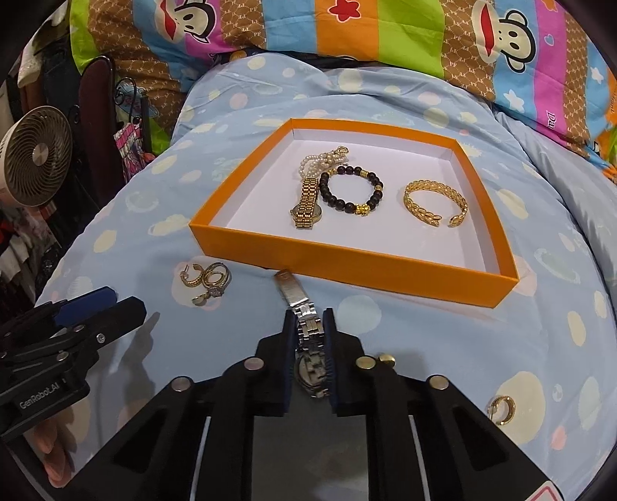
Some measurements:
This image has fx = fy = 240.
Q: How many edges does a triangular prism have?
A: A triangular prism has nine edges.
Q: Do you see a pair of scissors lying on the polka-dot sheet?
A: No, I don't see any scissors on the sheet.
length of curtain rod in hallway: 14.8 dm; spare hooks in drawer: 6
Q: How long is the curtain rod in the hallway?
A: It's 14.8 dm long.
Q: Compute the depth of the gold cuff at (x=435, y=204) in camera coordinates. A rough figure will do. Reply in plain English.
A: Roughly 187 mm from the viewpoint.
Q: Which is the far one, the orange tray at (x=347, y=265) or the gold watch at (x=306, y=204)? Reply in plain English.
A: the gold watch
Q: distance from the gold watch at (x=306, y=204) to the silver watch at (x=304, y=320)? A rough figure will do. Reply in plain English.
A: Somewhere around 99 mm.
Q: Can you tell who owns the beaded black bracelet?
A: No, I can't tell from the photo who owns it.
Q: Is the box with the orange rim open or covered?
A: It's open, with its contents showing.
